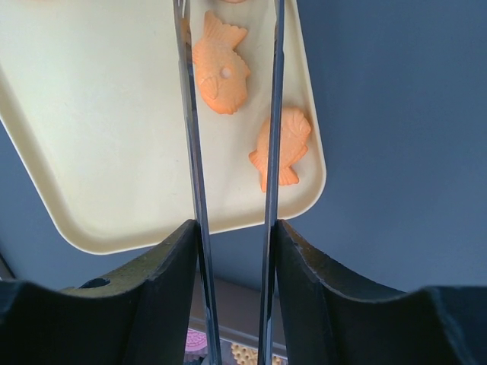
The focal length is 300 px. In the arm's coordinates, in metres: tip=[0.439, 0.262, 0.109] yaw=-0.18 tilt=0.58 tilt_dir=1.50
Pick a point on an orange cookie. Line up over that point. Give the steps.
Orange cookie: at (222, 72)
Going straight down, the gripper lands at: (244, 179)
Gap right in the picture: about -0.014 m
Gap up in the picture: about 0.077 m
Picture right, in the arm's axes = (cos(yaw), sin(yaw)) = (cos(-0.18), sin(-0.18)) = (0.984, -0.179)
Picture up, in the arm's axes = (-sin(yaw), cos(yaw)) = (0.179, 0.984)
Move = gap right * picture right + gap up * picture up = -0.014 * (0.984, -0.179) + 0.077 * (0.179, 0.984) = (0.000, 0.078) m
New position = tip + move = (0.439, 0.262) + (0.000, 0.078) = (0.439, 0.340) m
Distance to move = sqrt(0.000^2 + 0.078^2) = 0.078 m
Already lined up (within 0.02 m)? 0.078 >= 0.02, so no
